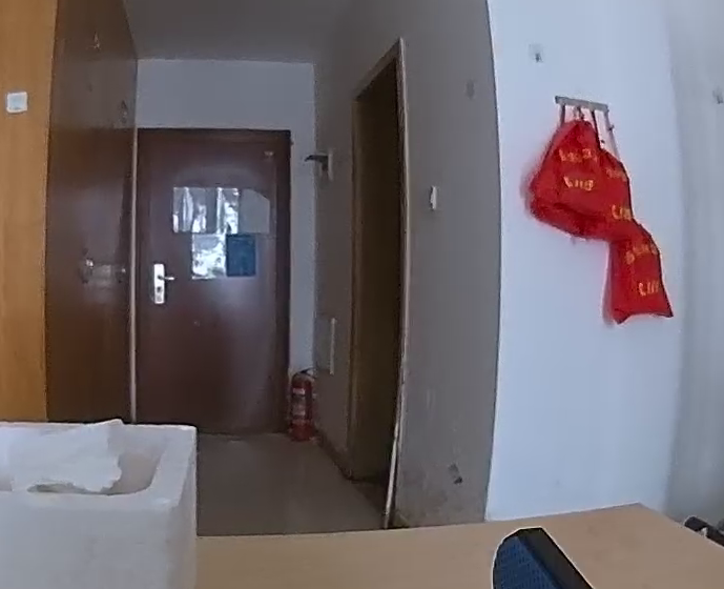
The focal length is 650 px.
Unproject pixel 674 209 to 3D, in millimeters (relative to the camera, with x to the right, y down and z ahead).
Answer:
(1068, -293, 1997)

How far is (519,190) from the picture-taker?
1.845 meters

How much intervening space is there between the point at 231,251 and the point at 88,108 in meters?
2.056

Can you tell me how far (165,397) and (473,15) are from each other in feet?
10.404

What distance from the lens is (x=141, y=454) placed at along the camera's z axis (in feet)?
1.403

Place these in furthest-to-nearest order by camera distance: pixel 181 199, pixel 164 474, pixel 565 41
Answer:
pixel 181 199, pixel 565 41, pixel 164 474

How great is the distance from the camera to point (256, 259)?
4.271 meters

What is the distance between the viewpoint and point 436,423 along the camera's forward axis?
7.437 ft

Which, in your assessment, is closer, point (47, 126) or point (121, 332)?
point (47, 126)

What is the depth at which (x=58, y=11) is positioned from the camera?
1.633 metres

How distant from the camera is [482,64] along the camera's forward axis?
6.238ft

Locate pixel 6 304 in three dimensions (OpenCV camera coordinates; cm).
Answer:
(-96.4, 1.8, 157.9)

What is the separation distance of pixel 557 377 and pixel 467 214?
582 mm

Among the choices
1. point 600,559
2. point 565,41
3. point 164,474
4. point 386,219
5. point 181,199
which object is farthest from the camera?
point 181,199

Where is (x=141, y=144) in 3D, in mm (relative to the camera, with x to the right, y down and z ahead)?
(-1437, -1022, 4062)

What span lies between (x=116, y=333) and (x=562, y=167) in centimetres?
245.4

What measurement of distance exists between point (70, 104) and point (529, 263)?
59.72 inches

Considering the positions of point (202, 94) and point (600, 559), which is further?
point (202, 94)

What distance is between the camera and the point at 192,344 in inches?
163.87

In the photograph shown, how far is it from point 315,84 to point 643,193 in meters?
2.880

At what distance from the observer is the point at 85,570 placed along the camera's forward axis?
27.6 centimetres

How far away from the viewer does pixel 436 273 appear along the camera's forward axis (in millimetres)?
2314

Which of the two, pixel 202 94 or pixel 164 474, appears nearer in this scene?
pixel 164 474
